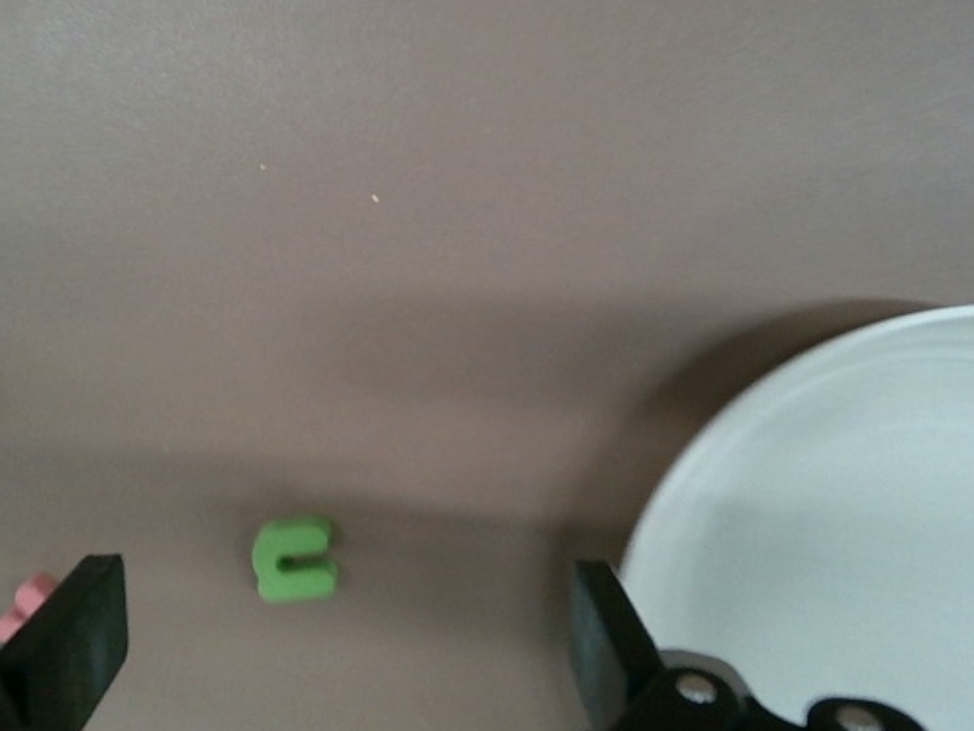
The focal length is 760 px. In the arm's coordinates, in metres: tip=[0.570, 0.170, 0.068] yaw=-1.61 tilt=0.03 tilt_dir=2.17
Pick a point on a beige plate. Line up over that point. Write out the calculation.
Beige plate: pixel (871, 516)
Spot straight below the gripper: (372, 468)
Error right in the image ≈ 0.150 m
Error up in the image ≈ -0.015 m
Image right, in the arm's axes = (cos(yaw), sin(yaw)) = (cos(-1.61), sin(-1.61)) = (-0.039, -0.999)
Image up, in the arm's axes = (-sin(yaw), cos(yaw)) = (0.999, -0.039)
Move = error right × image right + error up × image up = 0.150 × (-0.039, -0.999) + (-0.015) × (0.999, -0.039) = (-0.021, -0.149) m
New position = tip + move = (0.570, 0.170) + (-0.021, -0.149) = (0.549, 0.021) m
Length of the move = √((-0.021)² + (-0.149)²) = 0.150 m
Lined up before moving (within 0.02 m)? 0.150 ≥ 0.02, so no
